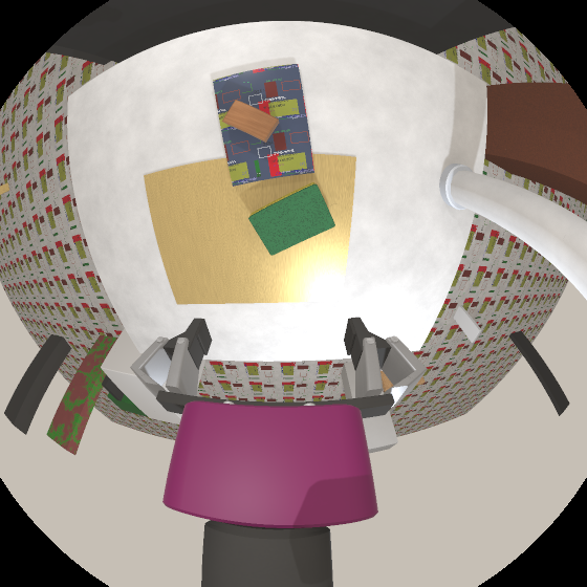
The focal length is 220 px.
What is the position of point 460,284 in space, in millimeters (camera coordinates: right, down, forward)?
(1279, -68, 1303)

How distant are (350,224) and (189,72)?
15.19 inches

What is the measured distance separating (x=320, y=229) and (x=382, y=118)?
0.713 feet

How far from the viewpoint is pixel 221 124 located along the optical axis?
0.772 ft

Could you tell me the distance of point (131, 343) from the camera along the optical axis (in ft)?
3.135

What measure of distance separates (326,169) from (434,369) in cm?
250.1

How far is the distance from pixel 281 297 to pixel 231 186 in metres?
0.231

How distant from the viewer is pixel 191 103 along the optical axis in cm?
21.5

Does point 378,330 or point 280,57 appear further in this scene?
point 378,330

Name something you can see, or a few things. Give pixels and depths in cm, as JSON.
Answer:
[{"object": "block", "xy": [251, 121], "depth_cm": 21.5}, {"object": "book", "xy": [287, 136], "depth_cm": 25.5}, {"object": "sponge", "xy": [291, 218], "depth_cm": 31.0}]

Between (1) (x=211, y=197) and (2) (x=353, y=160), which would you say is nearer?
(2) (x=353, y=160)

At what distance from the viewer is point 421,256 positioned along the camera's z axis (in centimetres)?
38.7

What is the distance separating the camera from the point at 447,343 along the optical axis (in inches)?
67.02

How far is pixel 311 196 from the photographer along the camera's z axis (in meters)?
0.292

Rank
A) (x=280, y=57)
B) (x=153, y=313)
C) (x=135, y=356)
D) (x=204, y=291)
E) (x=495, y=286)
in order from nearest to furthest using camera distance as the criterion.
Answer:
(x=280, y=57)
(x=204, y=291)
(x=153, y=313)
(x=135, y=356)
(x=495, y=286)

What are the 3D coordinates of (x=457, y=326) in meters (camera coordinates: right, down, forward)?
(1.516, 0.305, 1.575)

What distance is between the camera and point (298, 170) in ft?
0.936

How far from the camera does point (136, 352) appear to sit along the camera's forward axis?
90.7 centimetres
